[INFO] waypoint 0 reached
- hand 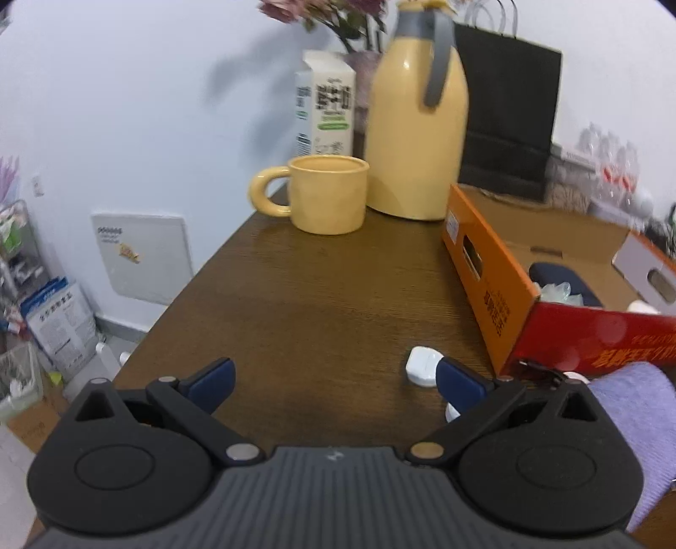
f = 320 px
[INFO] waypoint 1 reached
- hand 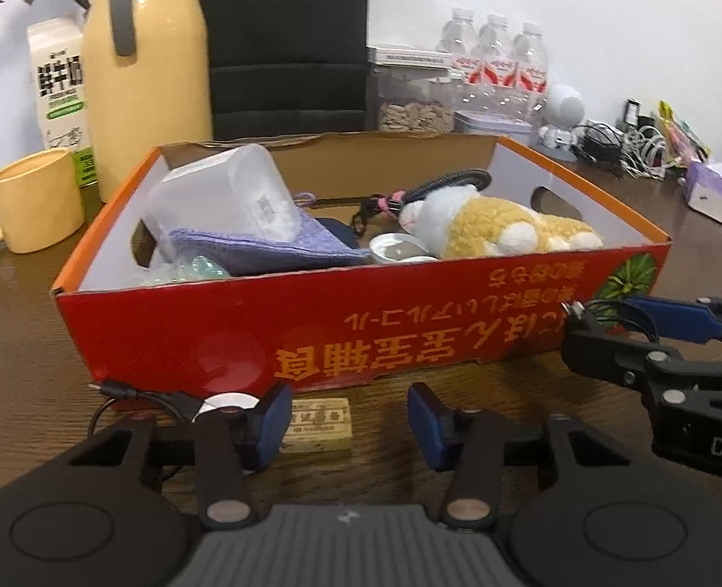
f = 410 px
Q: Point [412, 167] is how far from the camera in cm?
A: 37.3cm
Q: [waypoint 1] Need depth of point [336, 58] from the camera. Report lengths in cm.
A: 44.8cm
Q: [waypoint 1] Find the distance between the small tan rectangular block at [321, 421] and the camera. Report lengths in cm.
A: 16.3cm
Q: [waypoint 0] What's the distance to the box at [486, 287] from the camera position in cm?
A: 22.8cm
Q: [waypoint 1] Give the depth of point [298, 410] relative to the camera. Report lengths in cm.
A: 16.7cm
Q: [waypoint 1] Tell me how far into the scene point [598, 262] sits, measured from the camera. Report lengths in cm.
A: 18.5cm
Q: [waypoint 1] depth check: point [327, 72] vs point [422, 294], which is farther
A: point [327, 72]
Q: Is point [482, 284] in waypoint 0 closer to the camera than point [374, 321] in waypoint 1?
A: no
